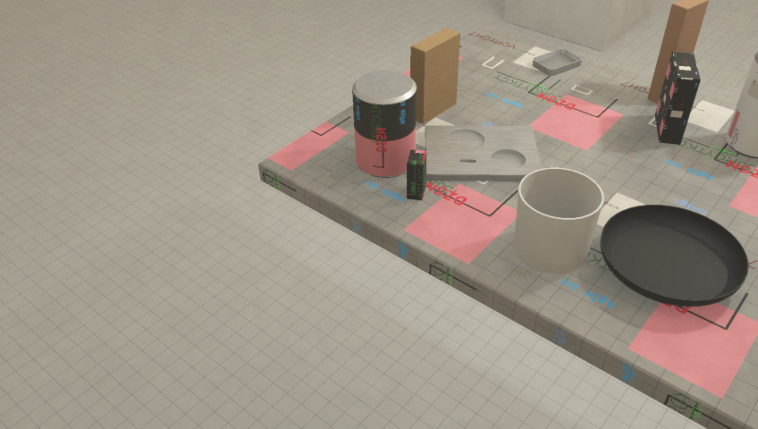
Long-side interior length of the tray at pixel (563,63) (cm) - 6.0 centimeters
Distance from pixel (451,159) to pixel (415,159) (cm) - 8.6 centimeters
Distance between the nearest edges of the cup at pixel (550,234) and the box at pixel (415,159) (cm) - 11.6 centimeters
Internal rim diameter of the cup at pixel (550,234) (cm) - 8.0 centimeters
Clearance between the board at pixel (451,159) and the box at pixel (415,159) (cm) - 1.2 centimeters
